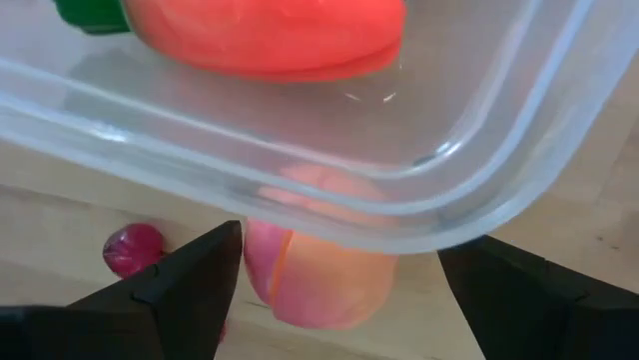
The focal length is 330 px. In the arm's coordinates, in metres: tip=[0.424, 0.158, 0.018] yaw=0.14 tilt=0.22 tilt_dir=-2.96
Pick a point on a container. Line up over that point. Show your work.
Container: at (391, 160)
Where the gripper would land: (349, 234)
Gap right in the image ≈ 0.012 m
Gap up in the image ≈ 0.021 m
Image right, in the arm's axes = (cos(yaw), sin(yaw)) = (cos(0.14), sin(0.14)) = (0.990, 0.140)
Image up, in the arm's axes = (-sin(yaw), cos(yaw)) = (-0.140, 0.990)
Move = gap right × image right + gap up × image up = 0.012 × (0.990, 0.140) + 0.021 × (-0.140, 0.990) = (0.009, 0.022) m
Goal = tip + move = (0.424, 0.158) + (0.009, 0.022) = (0.433, 0.180) m
Distance to move = √(0.009² + 0.022²) = 0.024 m
Lined up already (within 0.02 m)? 0.024 ≥ 0.02, so no
